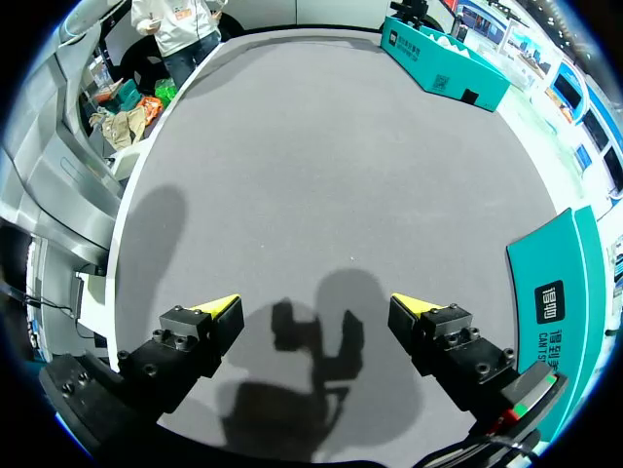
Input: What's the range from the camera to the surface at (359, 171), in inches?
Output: 10.5 inches.
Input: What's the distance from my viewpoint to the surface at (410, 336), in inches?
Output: 3.1 inches.
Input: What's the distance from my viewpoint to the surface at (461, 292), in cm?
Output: 19.9 centimeters.
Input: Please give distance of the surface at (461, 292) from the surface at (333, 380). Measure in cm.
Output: 18.3 centimeters.
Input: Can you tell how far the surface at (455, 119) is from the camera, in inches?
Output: 13.4 inches.
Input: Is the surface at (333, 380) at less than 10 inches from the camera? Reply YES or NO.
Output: YES.
